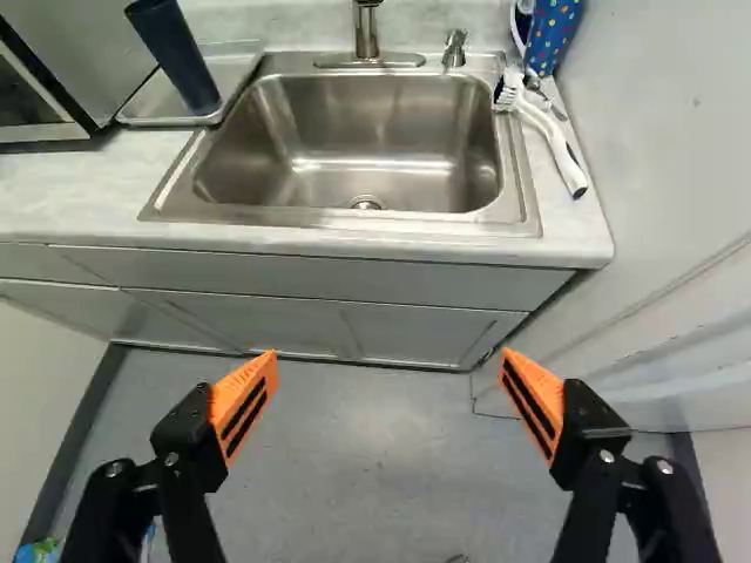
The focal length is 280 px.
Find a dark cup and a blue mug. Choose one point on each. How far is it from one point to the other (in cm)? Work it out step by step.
Dark cup: at (157, 20), depth ≈ 44.4 cm
Blue mug: at (556, 18), depth ≈ 48.5 cm
Gap across the image ≈ 68.6 cm
Depth gap = 48.5 - 44.4 = 4.1 cm
Distance = √(gap across the image² + depth gap²) = √(68.6² + 4.1²) = 68.7 cm
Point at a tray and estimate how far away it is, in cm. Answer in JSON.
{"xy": [155, 106], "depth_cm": 60.1}
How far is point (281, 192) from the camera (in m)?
0.738
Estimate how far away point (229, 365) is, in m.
1.196
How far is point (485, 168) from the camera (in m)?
0.543
